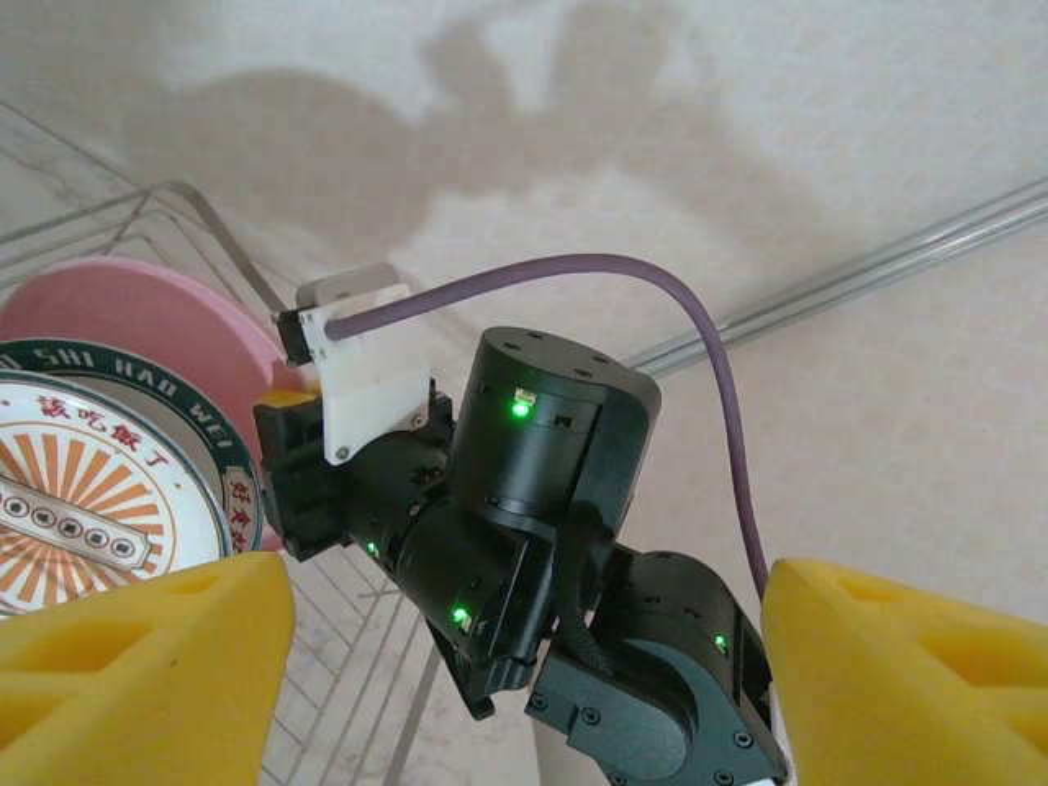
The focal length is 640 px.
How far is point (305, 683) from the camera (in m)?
0.52
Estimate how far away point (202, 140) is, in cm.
53.4
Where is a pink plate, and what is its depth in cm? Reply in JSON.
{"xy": [136, 307], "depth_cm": 32.3}
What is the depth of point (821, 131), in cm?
61.1
